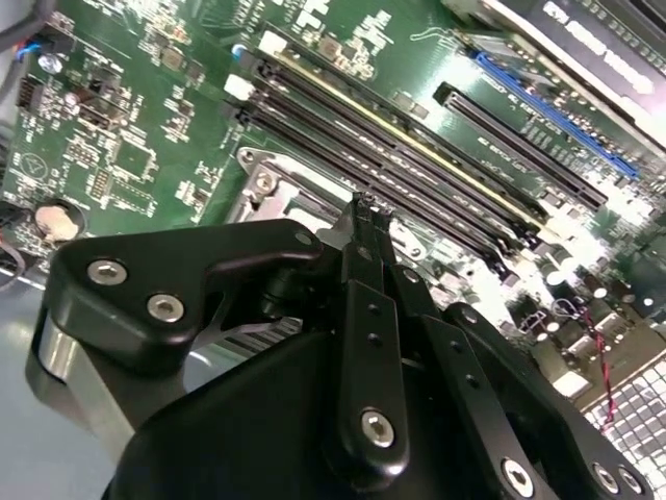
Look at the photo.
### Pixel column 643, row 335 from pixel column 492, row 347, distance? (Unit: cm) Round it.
15

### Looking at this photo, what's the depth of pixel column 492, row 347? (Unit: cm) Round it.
11

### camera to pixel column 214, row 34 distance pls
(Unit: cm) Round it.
16

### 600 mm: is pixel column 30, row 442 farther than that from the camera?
nope

